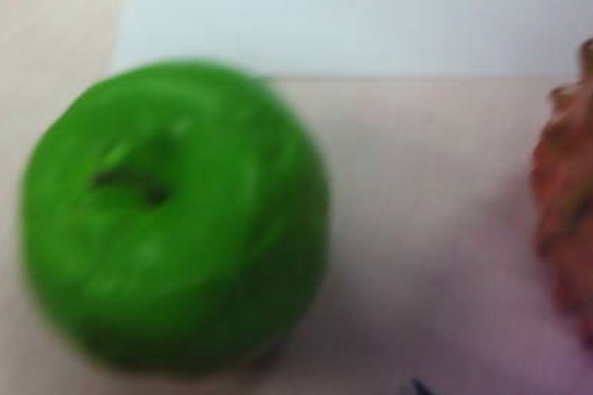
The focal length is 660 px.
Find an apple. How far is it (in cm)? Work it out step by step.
Position in the image: (175, 189)
Edges: (174, 61), (174, 373)
Size in pixels = 373 - 61 = 312 px
True size ≈ 7.4 cm
Distance = focal length * true size / size in pixels = 660 * 7.4 / 312 = 15.7 cm
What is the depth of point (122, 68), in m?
0.248
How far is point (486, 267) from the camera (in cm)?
19.4
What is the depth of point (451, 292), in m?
0.192
